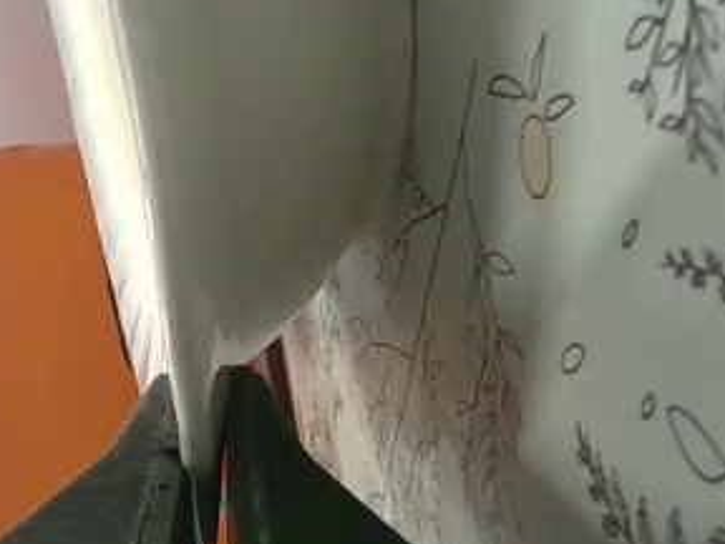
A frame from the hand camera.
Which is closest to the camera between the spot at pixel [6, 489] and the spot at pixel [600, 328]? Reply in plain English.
Looks like the spot at pixel [600, 328].
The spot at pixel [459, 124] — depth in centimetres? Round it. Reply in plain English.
It's about 12 cm away.
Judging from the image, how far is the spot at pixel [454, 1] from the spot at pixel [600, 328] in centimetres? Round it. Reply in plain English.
Somewhere around 5 cm.
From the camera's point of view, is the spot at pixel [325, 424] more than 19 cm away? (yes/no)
Yes
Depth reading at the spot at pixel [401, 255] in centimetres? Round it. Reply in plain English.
16 cm from the camera.
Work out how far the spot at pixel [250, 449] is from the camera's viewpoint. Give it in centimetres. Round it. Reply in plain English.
I'd say 11 cm.
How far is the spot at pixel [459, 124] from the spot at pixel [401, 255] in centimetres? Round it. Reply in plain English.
It comes to 5 cm.
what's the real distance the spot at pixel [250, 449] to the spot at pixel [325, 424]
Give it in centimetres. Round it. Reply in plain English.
About 22 cm.
